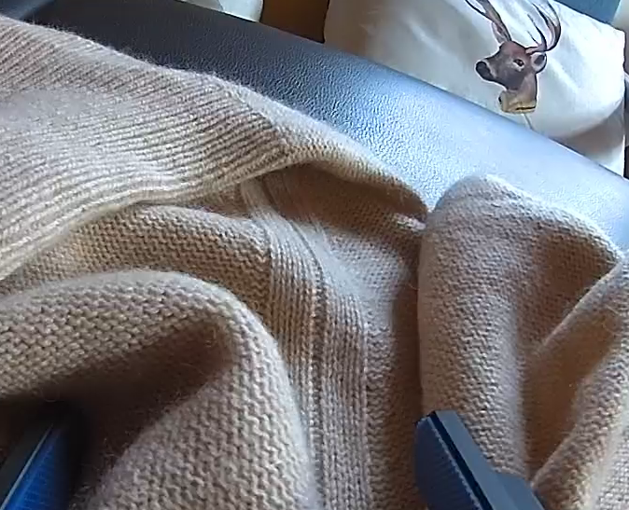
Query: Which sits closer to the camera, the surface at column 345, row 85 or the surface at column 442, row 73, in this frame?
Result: surface at column 345, row 85
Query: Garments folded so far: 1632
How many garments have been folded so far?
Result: So far, 1632 garments have been folded.
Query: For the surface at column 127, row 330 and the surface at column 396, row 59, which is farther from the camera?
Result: surface at column 396, row 59
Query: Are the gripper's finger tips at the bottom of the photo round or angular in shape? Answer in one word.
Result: Angular
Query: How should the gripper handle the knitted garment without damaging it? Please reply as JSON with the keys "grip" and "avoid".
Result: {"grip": "pinch a thick fold gently and lift slowly", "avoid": "snagging or stretching the knit"}
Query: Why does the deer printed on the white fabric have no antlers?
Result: It does have antlers.
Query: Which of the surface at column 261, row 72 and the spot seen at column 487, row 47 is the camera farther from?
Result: spot seen at column 487, row 47
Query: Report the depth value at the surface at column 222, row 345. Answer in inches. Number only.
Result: 3.9
